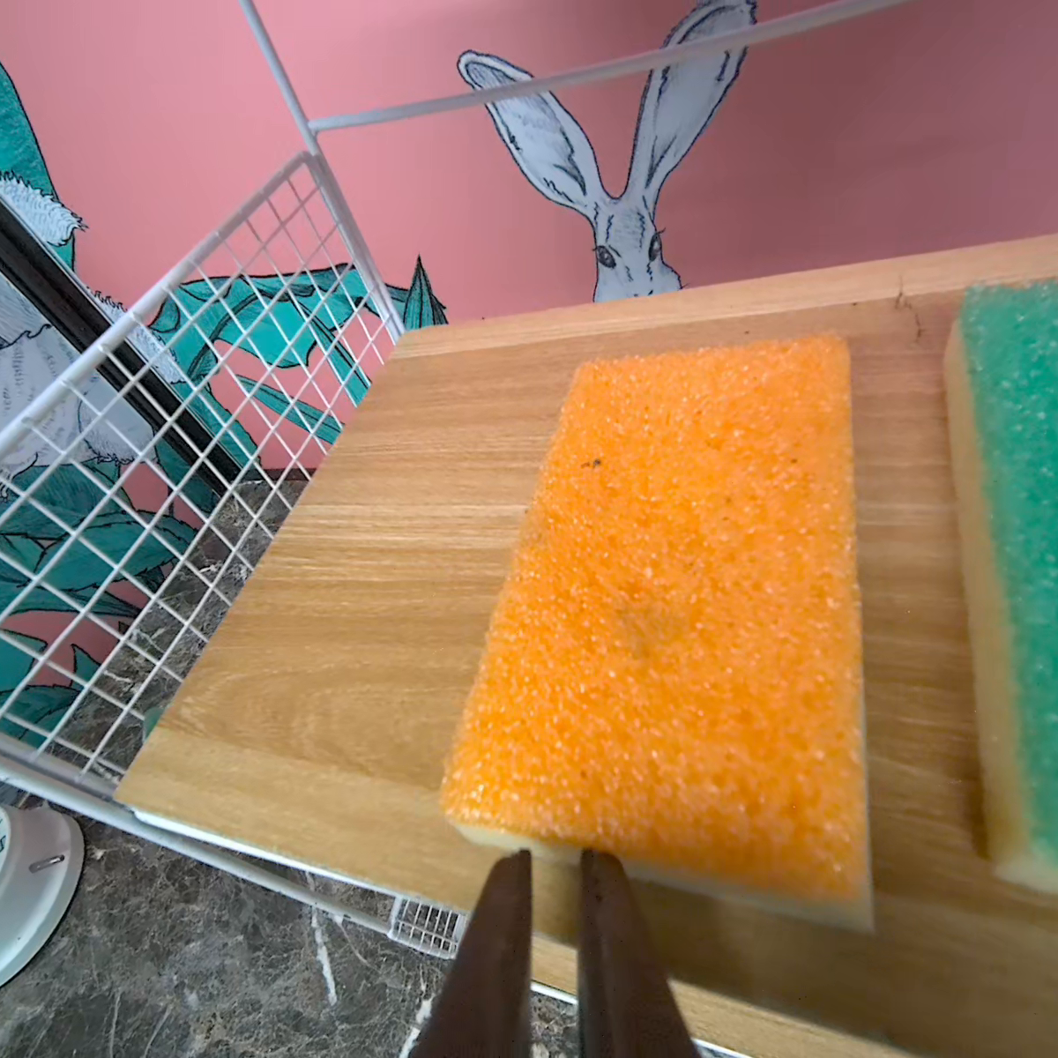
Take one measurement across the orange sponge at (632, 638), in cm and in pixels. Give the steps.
Actual size: about 6.7 cm
Edges: (486, 644), (860, 630)
Size in the image = sqrt((860 - 486)^2 + (644 - 630)^2) = 374 px
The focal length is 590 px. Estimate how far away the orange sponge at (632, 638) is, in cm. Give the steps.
Depth = focal length * actual size / size in the image = 590 * 6.7 / 374 = 10.6 cm
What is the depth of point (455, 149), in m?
0.391
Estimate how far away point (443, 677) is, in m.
0.143
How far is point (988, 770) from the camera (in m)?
0.093
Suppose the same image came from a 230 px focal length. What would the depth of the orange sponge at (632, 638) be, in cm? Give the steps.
Depth = focal length * actual size / size in the image = 230 * 6.7 / 374 = 4.1 cm
